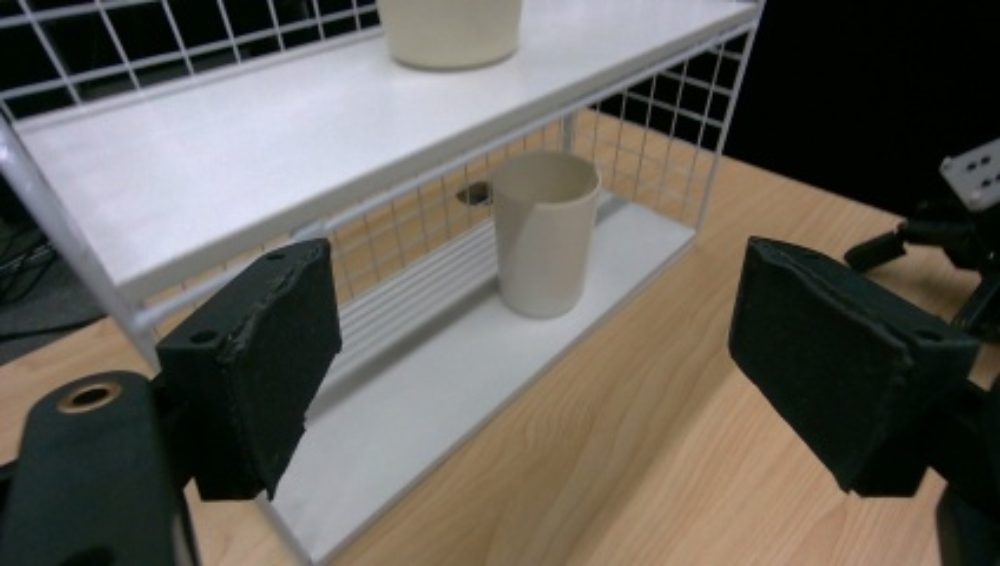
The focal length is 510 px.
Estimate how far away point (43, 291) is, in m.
1.598
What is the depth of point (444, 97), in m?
0.227
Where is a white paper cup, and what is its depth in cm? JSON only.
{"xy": [545, 182], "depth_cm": 37.3}
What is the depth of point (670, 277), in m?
0.450
